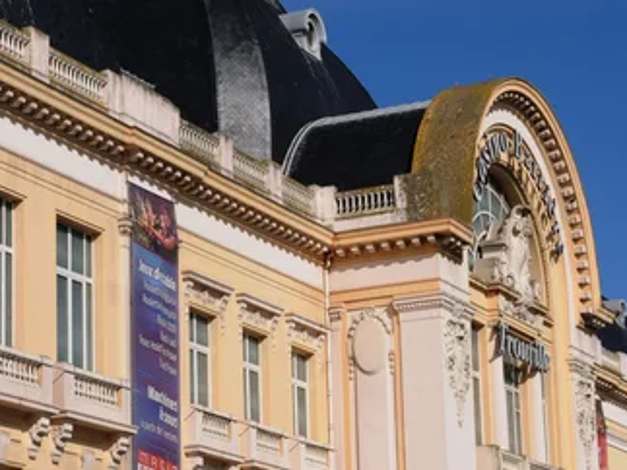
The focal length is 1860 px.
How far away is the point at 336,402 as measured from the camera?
38.5 metres

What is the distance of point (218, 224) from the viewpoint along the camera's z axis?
116 feet

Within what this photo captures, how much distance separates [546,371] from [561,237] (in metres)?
3.36

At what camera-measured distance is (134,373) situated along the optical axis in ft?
102

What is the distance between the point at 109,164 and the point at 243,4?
437 inches

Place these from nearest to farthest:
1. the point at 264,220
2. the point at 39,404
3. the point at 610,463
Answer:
the point at 39,404, the point at 264,220, the point at 610,463

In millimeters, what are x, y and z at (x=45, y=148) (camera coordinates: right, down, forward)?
(-4365, -1407, 30358)

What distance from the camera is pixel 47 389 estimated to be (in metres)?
28.7

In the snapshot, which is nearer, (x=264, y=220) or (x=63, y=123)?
(x=63, y=123)

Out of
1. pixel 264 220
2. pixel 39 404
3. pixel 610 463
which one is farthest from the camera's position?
pixel 610 463

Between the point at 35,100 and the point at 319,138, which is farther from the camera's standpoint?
the point at 319,138

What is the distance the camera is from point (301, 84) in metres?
43.2

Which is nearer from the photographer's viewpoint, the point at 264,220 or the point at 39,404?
the point at 39,404

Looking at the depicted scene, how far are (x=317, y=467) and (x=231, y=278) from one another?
14.9 ft

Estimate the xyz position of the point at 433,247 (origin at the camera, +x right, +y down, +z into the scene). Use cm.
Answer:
(248, 26, 3836)

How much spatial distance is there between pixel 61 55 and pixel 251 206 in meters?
6.30

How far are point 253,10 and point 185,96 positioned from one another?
3887 mm

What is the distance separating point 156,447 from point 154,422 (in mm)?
444

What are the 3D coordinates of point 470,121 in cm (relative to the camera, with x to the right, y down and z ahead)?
(331, -239, 3929)

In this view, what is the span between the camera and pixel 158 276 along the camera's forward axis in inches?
1277

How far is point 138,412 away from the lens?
102 ft

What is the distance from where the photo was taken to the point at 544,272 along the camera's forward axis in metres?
45.0

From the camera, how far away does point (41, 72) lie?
30.1 meters
